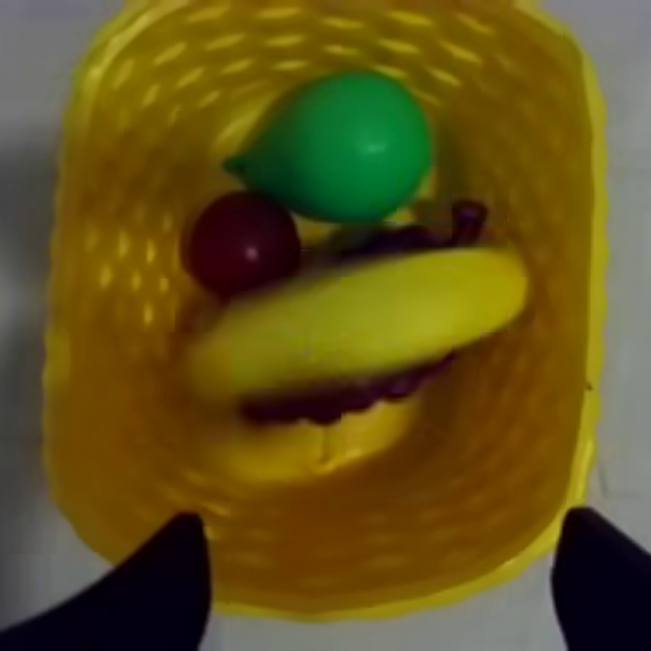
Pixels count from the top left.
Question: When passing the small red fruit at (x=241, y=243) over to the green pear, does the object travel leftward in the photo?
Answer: no

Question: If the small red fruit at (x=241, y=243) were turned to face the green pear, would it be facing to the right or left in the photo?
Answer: right

